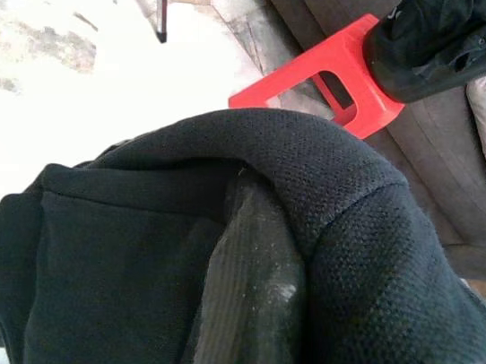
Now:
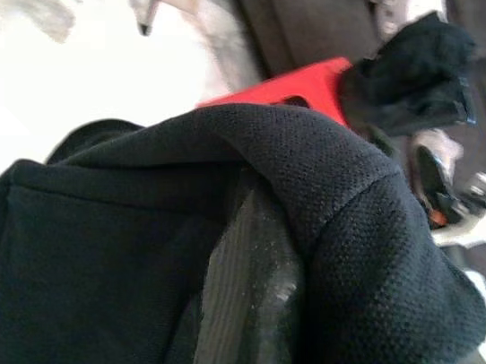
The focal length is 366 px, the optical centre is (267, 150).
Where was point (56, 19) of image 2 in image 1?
[79, 52]
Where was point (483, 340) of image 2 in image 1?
on the gripper
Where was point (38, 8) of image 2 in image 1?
[60, 47]
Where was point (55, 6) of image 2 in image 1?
[75, 40]
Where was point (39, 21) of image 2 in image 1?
[64, 58]
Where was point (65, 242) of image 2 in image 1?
moved
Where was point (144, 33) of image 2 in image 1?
[163, 40]
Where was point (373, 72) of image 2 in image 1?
[395, 32]
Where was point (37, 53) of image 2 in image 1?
[68, 90]
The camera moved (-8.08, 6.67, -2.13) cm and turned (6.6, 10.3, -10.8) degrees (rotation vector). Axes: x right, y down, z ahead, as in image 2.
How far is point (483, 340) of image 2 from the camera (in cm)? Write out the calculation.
Same point in image 1: it moves with the camera, so can't triangulate
Depth ≈ 4.8 cm
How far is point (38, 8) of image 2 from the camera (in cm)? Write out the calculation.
Same point in image 1: (60, 47)
Lens distortion: small
Corrected for the turn = (60, 47) rotated by (-6.6, -10.3, 10.8) degrees = (-6, 35)
Parallax in x = -6 − 38 = -44 px
Pixels from centre = -6 − 267 = -273 px
Depth = (focal length × move right − pixels from centre × move ahead) / parallax = (366 × (-8.08) − (-273) × (-2.13)) / (-44) = (-2957.28 − 581.49) / (-44) = -3538.77 / (-44) = 80.4 cm
